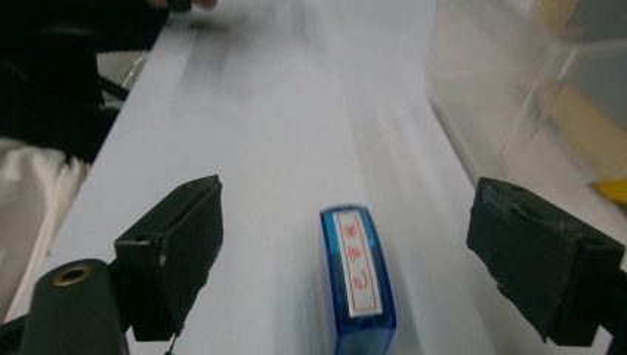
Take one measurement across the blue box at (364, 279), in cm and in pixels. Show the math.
Actual size ≈ 1.8 cm
Endpoints: (332, 283), (386, 277)
Size in pixels = √((386 − 332)² + (283 − 277)²) = 54 px
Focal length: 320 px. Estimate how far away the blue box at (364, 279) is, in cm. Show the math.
Depth = focal length × actual size ÷ size in pixels = 320 × 1.8 ÷ 54 = 10.7 cm
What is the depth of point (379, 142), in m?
0.226
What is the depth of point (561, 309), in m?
0.066
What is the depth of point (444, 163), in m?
0.211
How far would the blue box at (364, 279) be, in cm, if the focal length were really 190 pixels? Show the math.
Depth = focal length × actual size ÷ size in pixels = 190 × 1.8 ÷ 54 = 6.3 cm
